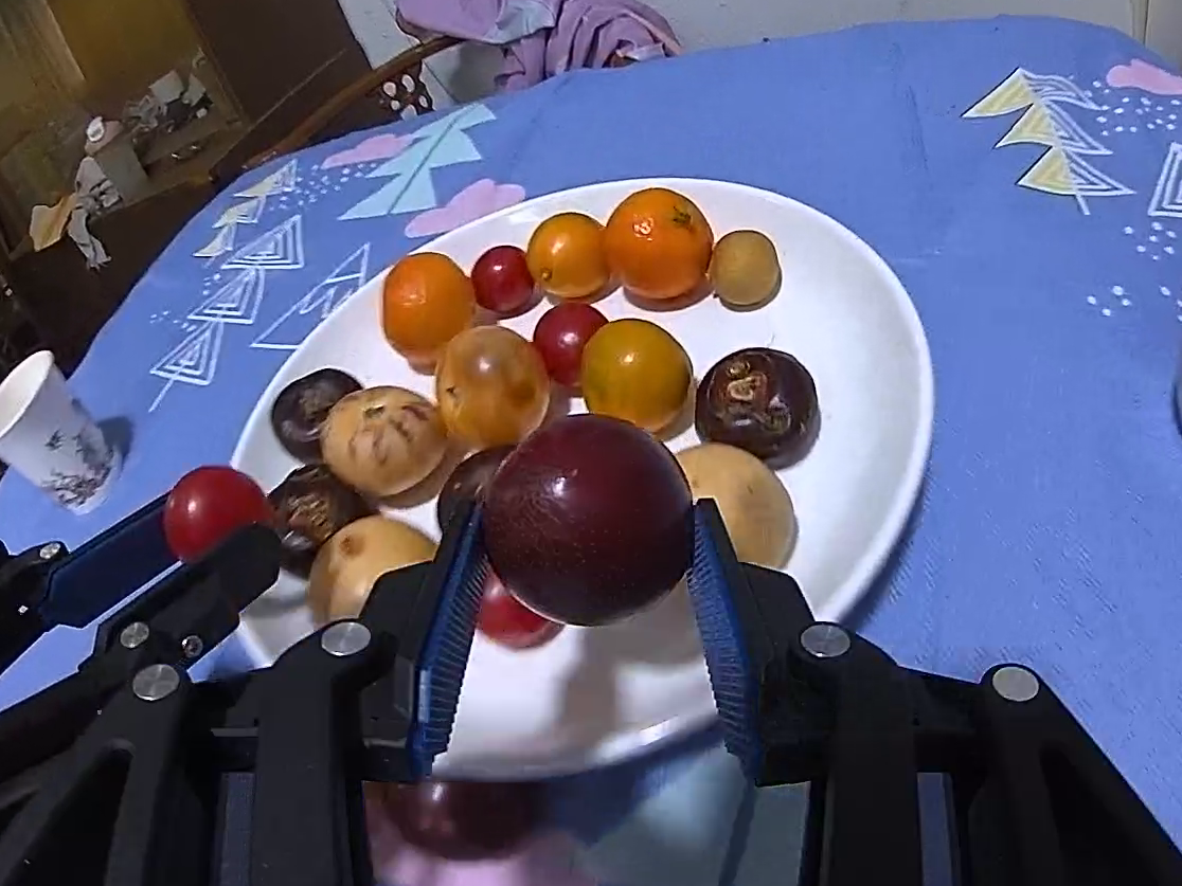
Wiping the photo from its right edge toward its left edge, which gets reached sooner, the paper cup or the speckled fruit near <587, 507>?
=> The speckled fruit.
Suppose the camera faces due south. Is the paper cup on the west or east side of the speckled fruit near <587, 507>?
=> East.
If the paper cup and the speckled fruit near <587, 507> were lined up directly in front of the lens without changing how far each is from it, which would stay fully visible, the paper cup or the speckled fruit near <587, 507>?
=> The speckled fruit.
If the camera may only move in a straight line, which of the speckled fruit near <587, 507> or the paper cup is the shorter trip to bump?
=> The speckled fruit.
